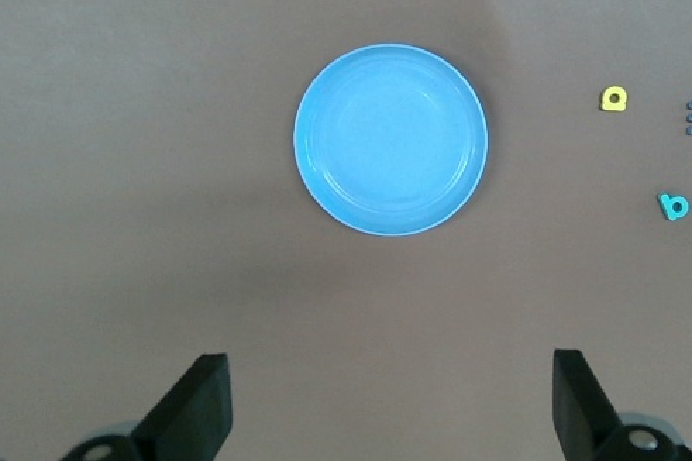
In the real world, how wide is the blue plate at pixel x=391, y=124?
1. 13.2 cm
2. 19.7 cm
3. 6.0 cm
4. 8.9 cm
2
